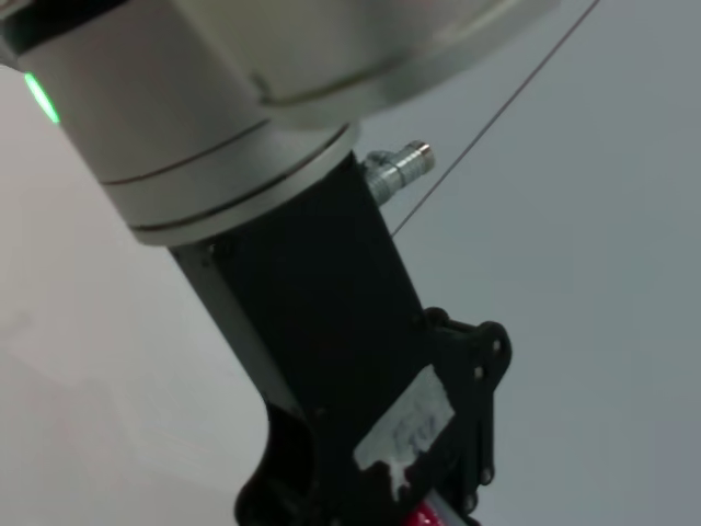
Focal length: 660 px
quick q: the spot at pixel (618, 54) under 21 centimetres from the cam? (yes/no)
No
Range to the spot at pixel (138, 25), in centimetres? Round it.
7
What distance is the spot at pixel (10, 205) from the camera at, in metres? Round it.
0.37
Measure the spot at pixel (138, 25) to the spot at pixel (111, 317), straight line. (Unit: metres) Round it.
0.31
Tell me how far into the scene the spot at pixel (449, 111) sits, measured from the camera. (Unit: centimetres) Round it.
49
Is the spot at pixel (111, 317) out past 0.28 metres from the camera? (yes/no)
Yes
